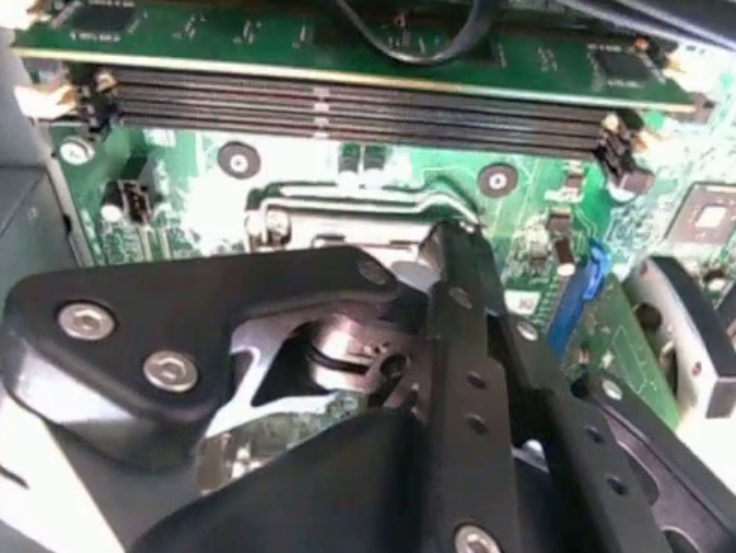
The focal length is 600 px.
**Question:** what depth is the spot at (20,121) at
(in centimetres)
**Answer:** 18

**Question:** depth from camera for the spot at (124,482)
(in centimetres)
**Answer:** 7

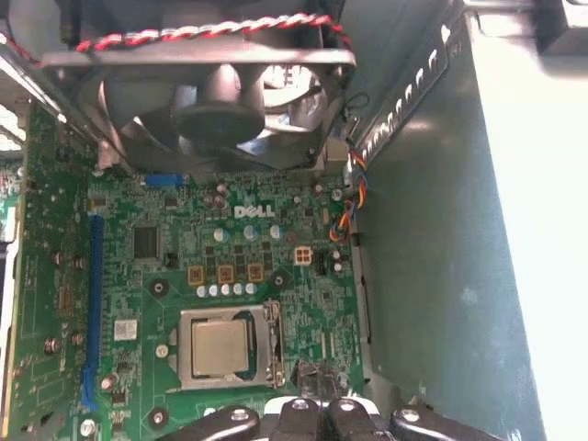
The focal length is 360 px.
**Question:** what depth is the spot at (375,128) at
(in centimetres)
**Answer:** 21

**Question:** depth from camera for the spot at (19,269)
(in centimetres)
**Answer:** 15

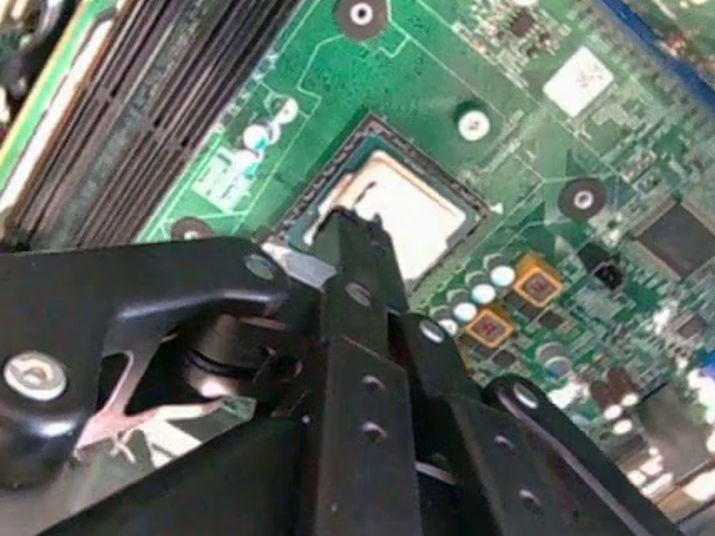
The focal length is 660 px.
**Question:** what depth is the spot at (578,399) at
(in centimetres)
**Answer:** 22

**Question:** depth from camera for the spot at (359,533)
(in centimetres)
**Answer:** 7

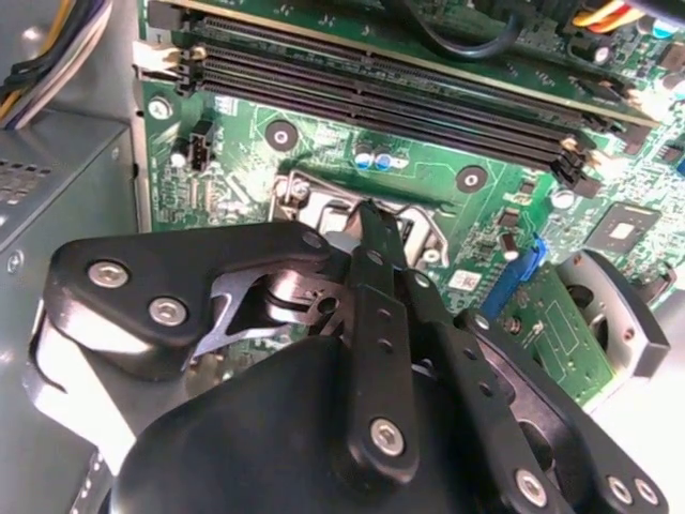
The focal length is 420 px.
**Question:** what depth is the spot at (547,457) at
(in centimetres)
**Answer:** 9

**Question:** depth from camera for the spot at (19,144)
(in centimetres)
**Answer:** 14

